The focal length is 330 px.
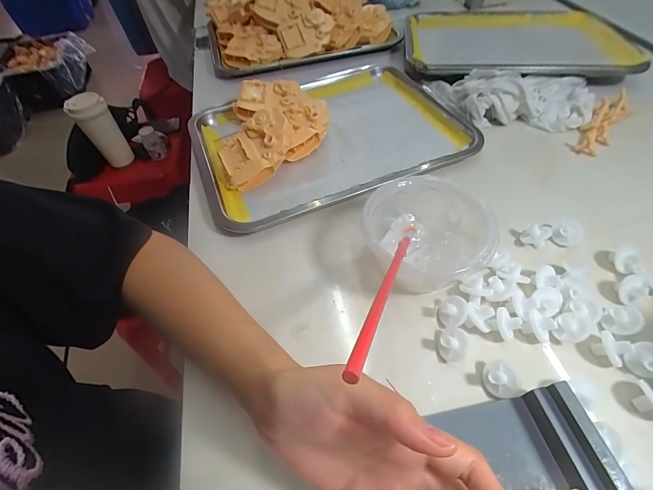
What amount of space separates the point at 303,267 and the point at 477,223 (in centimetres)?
17.5

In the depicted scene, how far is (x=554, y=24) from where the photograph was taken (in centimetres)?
62.8

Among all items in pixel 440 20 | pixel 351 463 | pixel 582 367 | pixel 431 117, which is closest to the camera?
pixel 351 463

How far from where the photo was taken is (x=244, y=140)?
15.70 inches

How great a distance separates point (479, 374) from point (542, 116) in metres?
0.39

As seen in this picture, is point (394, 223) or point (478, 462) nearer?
point (478, 462)

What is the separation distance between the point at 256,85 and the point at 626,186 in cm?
49.4

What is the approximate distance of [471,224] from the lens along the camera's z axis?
31.0 centimetres

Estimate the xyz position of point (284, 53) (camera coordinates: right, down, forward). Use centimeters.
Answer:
(-7.3, -33.9, 57.9)

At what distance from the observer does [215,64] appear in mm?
594

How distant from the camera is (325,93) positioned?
0.54 meters

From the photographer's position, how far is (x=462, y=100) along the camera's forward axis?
0.48 m

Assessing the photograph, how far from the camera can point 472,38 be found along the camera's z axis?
0.63 meters

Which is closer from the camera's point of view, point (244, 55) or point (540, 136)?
point (540, 136)

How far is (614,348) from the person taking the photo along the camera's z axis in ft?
0.87

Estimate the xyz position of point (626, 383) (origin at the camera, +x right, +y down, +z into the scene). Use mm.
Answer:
(239, 110, 260)

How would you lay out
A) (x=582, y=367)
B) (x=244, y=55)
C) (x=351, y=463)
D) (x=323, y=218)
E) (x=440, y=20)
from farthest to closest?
1. (x=440, y=20)
2. (x=244, y=55)
3. (x=323, y=218)
4. (x=582, y=367)
5. (x=351, y=463)

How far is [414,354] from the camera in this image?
0.28 m

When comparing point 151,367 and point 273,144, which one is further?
point 151,367

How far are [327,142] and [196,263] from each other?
10.15 inches

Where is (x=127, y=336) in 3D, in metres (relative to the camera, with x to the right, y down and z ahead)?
(-0.398, 0.183, 0.654)

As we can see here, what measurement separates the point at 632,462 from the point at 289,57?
674 millimetres

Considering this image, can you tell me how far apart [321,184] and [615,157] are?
1.224 feet
